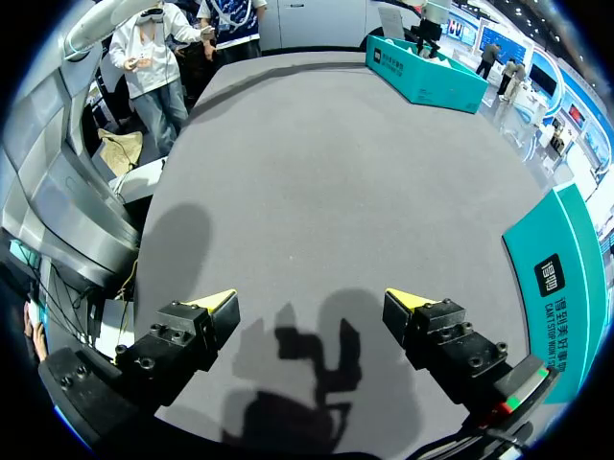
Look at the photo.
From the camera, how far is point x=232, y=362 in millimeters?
176
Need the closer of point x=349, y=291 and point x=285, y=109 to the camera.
point x=349, y=291
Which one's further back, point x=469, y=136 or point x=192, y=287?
point x=469, y=136
